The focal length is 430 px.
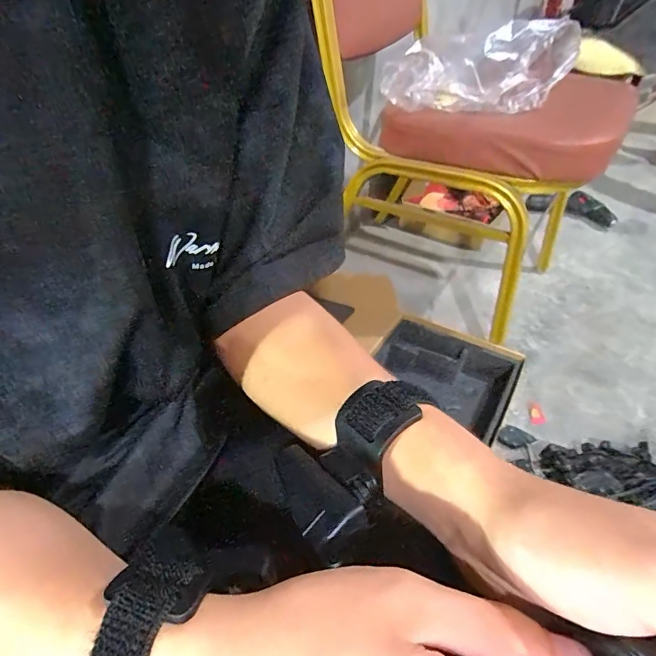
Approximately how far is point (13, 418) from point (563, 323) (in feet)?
3.841

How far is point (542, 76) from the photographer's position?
735 millimetres

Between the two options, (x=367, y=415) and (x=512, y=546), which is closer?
(x=512, y=546)

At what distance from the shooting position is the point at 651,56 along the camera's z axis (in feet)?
4.777

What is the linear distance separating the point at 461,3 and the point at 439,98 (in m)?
0.679

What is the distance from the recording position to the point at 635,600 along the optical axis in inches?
4.78

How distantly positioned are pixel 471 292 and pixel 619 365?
37.0 cm

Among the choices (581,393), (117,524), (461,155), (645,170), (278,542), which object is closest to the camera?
(278,542)

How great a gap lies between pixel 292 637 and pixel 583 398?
3.181 feet

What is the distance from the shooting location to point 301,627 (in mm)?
130

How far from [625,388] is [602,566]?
0.969 meters

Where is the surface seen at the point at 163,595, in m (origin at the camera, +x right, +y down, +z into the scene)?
(-0.057, 0.093, 0.139)

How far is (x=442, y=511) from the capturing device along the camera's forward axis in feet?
0.596

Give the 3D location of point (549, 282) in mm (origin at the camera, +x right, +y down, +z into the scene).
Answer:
(570, -113, 1188)

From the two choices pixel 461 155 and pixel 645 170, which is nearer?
pixel 461 155

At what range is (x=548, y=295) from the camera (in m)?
1.170

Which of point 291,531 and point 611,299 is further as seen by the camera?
point 611,299

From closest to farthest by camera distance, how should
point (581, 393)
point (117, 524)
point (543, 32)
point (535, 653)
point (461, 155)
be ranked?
point (535, 653) < point (117, 524) < point (543, 32) < point (461, 155) < point (581, 393)

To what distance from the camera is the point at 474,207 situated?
1549mm

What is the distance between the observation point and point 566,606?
13.4cm

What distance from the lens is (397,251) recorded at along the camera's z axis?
1.310m

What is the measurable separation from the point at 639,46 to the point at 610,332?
101.4 centimetres

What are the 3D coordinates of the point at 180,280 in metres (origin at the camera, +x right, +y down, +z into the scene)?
(-0.090, -0.028, 0.256)
